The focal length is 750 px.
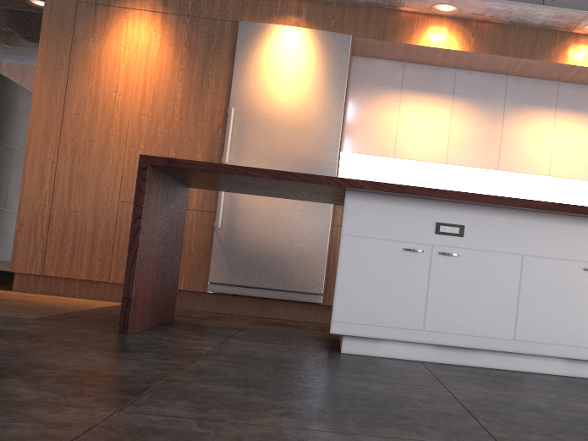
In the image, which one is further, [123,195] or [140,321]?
[123,195]

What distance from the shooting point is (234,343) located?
416 centimetres

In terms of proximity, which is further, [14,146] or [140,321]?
[14,146]

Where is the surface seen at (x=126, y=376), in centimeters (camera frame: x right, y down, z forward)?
(-60, 56, 275)

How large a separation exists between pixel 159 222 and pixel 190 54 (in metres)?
2.39

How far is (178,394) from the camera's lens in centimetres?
248

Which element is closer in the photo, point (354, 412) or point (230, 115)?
point (354, 412)

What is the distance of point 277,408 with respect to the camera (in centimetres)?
239

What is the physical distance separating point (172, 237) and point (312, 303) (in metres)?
1.79

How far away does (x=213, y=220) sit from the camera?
250 inches

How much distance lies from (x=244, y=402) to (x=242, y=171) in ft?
6.13

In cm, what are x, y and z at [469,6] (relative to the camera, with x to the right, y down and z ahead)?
(143, -175, 605)

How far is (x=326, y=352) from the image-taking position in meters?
4.13

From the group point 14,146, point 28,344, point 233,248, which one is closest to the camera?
point 28,344

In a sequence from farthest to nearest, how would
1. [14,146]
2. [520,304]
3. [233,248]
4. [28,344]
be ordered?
1. [14,146]
2. [233,248]
3. [520,304]
4. [28,344]

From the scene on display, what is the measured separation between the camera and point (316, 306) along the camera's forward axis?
6.30 metres

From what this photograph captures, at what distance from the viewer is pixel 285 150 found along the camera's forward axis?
20.6 feet

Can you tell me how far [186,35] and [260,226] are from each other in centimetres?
172

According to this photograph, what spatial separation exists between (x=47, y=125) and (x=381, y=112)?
2845 millimetres

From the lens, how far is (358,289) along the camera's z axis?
13.6ft

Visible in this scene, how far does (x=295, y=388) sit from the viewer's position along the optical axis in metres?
2.83

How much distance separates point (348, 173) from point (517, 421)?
15.5 ft

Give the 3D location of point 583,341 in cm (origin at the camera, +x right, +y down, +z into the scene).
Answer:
(163, 68, 406)
